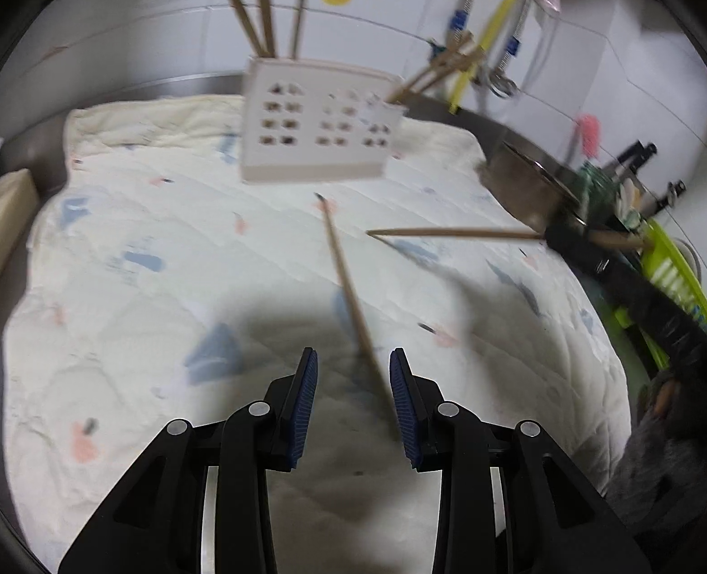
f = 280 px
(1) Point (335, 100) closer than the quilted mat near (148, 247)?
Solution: no
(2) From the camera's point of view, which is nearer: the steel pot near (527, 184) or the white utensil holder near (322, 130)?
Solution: the white utensil holder
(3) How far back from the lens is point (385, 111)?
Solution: 28.0 cm
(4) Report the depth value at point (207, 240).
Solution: 21.6 cm
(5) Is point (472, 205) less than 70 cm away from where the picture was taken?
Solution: yes
